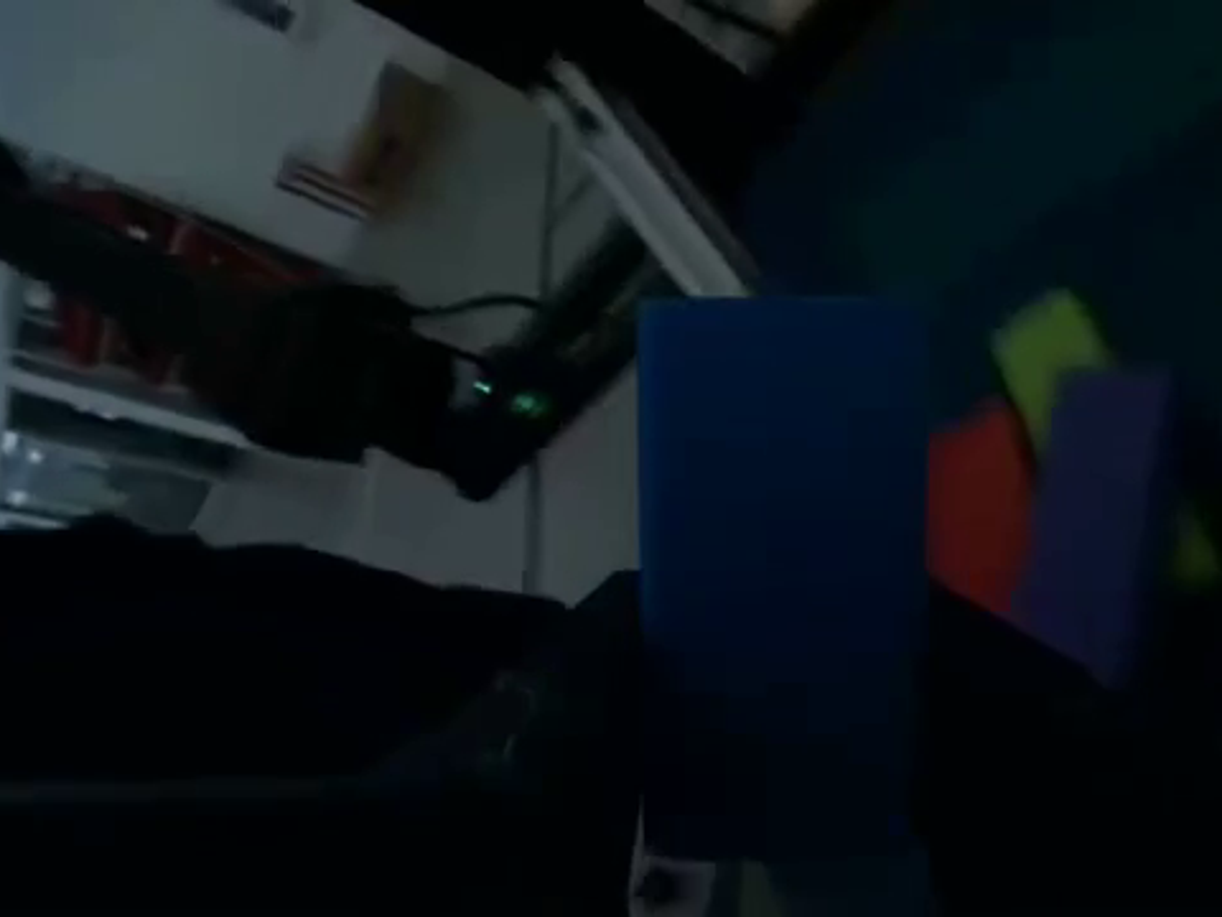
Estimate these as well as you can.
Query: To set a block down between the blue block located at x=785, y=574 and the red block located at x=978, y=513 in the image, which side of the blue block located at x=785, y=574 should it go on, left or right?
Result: Right
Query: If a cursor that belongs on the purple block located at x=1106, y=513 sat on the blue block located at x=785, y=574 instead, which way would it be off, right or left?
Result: Left
